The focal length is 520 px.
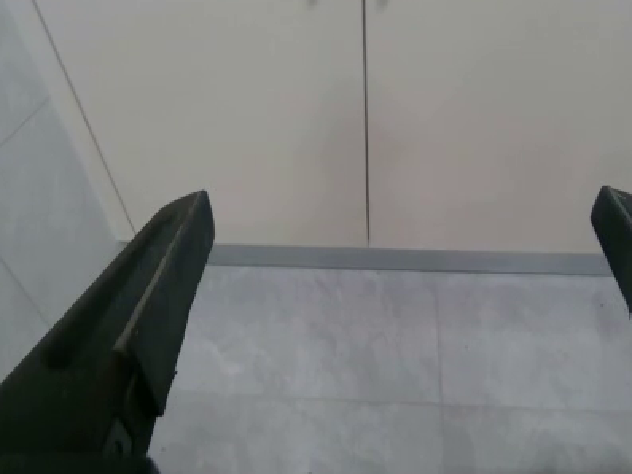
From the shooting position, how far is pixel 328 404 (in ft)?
2.827

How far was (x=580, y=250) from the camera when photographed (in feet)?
2.865

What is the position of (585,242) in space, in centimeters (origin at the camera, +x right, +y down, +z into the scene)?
(47.0, 1.0, 85.7)

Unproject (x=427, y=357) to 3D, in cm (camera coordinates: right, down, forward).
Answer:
(19.9, 21.2, 90.1)

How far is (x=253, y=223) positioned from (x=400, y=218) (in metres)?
0.250

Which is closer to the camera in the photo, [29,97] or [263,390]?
[29,97]

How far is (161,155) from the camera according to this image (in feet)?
2.665

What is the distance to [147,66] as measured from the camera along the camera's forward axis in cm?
70.4

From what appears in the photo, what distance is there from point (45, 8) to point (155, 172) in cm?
26.5

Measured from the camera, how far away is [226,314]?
100.0cm

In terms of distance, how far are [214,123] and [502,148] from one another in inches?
16.62

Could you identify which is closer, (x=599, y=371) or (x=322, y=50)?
(x=322, y=50)

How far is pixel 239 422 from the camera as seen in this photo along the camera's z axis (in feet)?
2.793

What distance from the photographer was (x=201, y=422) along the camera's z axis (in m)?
0.855

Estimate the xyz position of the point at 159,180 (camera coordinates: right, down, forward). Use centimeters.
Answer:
(-24.4, -9.0, 85.0)

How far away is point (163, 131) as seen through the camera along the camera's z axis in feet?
2.558

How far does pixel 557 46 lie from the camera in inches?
24.49

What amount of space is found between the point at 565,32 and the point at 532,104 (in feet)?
0.339

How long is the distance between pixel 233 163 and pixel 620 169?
593 mm

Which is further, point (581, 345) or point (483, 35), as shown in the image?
point (581, 345)

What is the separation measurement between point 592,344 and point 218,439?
0.656m
